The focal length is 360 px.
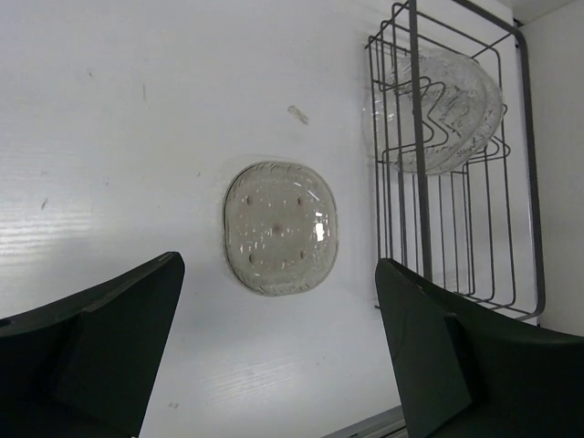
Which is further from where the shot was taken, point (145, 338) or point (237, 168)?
point (237, 168)

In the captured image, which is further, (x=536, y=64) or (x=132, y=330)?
(x=536, y=64)

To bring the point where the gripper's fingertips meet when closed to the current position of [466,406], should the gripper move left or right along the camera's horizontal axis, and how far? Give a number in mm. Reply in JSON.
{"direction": "right", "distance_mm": 42}

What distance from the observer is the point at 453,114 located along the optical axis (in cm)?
42.8

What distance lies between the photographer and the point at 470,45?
2.101 ft

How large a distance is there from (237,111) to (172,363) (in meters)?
0.261

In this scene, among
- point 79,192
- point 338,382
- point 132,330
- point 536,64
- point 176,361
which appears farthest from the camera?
point 536,64

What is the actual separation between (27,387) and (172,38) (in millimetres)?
364

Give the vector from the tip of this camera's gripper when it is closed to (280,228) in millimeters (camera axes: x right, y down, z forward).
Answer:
(-7, -10, 254)

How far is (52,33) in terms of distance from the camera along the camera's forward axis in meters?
0.298

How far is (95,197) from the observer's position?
1.006 feet

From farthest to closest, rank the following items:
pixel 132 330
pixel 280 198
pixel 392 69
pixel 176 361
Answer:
1. pixel 392 69
2. pixel 280 198
3. pixel 176 361
4. pixel 132 330

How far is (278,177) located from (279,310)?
148 millimetres

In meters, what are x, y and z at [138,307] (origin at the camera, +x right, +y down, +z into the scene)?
(-0.047, 0.026, 0.109)

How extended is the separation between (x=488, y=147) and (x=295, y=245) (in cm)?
46.2

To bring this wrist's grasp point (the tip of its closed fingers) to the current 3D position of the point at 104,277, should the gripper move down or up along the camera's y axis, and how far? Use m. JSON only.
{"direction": "down", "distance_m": 0.031}

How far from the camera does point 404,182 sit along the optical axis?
1.688ft

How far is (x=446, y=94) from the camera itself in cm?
43.4

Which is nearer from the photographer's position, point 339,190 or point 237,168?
point 237,168

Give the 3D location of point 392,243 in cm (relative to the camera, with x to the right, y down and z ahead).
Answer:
(13.8, 2.9, 49.3)

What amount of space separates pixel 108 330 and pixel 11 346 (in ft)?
0.104

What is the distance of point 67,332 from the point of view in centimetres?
7.5

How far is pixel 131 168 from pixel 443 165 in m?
0.347

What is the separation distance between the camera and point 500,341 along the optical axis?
0.062 m

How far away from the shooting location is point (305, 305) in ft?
1.357

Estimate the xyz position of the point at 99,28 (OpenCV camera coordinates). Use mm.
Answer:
(-172, -173, 317)

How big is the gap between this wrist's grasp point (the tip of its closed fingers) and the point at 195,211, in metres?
0.224
